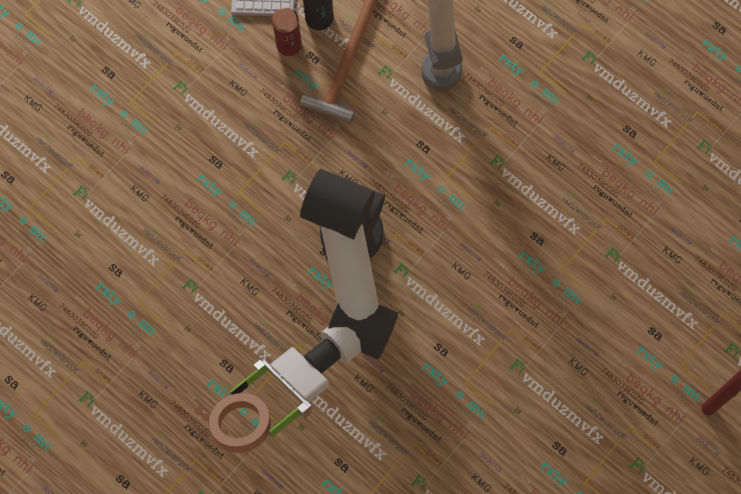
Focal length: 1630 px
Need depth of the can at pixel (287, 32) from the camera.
approx. 3.25m

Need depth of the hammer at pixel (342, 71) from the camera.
approx. 3.34m

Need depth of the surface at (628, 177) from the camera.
approx. 3.30m

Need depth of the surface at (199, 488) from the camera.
approx. 3.15m

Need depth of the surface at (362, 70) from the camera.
approx. 3.37m

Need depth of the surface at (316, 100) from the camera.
approx. 3.33m

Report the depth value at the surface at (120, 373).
approx. 3.21m

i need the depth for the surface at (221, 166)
approx. 3.32m

